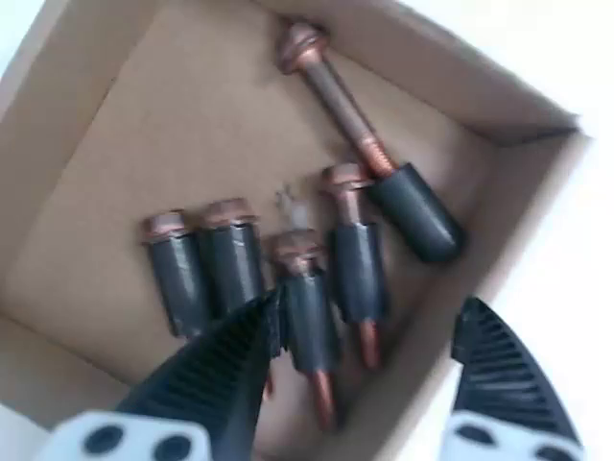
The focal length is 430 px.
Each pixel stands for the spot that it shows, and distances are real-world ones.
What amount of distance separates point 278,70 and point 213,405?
141mm

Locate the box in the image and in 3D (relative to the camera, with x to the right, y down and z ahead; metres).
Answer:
(115, 125), at (-0.084, -0.045, 0.184)

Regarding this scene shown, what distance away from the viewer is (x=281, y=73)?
0.183 meters

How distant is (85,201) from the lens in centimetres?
18.5

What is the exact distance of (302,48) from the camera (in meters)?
0.172

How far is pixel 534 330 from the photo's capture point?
7.25 inches

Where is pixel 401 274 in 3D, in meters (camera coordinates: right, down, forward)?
(0.038, 0.019, 0.190)

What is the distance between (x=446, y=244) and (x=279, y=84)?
0.097m

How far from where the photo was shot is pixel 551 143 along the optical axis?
0.162m

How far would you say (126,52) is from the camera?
180mm

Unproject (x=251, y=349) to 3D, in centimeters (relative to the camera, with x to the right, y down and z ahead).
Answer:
(-1.5, 2.9, 10.6)

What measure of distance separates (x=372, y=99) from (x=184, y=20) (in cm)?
8.5

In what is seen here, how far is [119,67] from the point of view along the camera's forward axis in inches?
7.13

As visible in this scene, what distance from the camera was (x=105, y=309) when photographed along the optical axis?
0.616 ft

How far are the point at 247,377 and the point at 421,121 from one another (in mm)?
136
